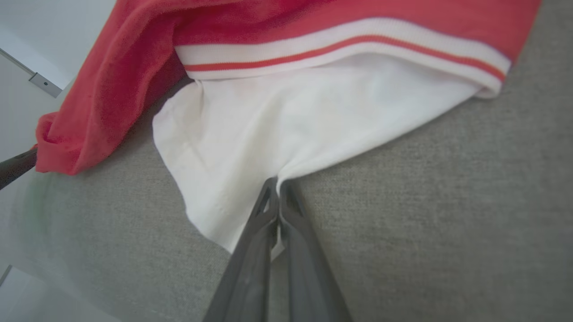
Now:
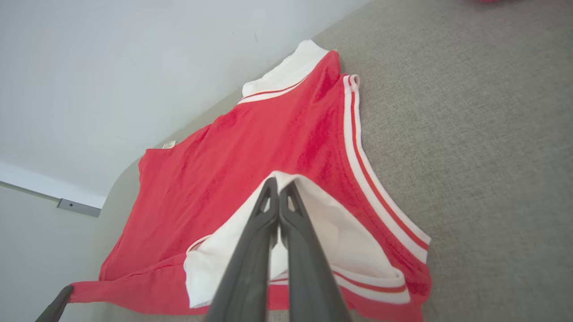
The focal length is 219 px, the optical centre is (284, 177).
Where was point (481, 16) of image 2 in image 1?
out of view
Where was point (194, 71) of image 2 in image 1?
out of view
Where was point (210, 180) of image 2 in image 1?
out of view
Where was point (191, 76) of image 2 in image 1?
out of view
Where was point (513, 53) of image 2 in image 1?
out of view
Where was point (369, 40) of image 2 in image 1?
out of view
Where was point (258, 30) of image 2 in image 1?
out of view
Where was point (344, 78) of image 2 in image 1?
out of view
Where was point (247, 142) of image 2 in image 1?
out of view
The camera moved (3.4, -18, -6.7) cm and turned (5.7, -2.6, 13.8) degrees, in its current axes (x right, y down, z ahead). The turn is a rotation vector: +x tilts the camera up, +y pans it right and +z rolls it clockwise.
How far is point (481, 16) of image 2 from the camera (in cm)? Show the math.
In image 1: out of view, so can't triangulate
Estimated depth: about 17.9 cm
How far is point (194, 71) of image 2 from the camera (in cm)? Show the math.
In image 1: out of view, so can't triangulate
Estimated depth: about 53.0 cm
